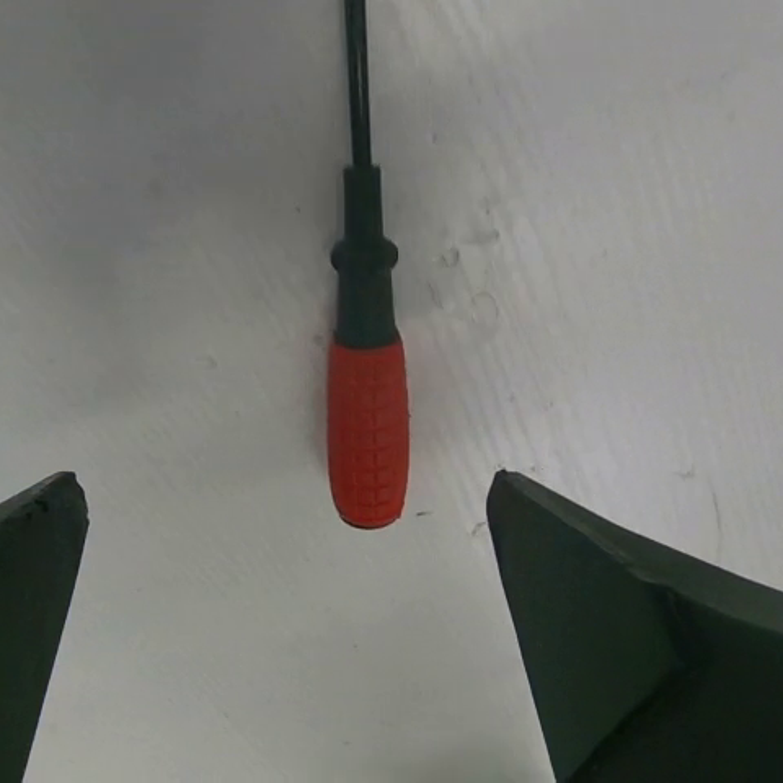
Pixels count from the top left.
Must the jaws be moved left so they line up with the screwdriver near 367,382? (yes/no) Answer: No
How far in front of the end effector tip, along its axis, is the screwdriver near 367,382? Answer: 3.8 cm
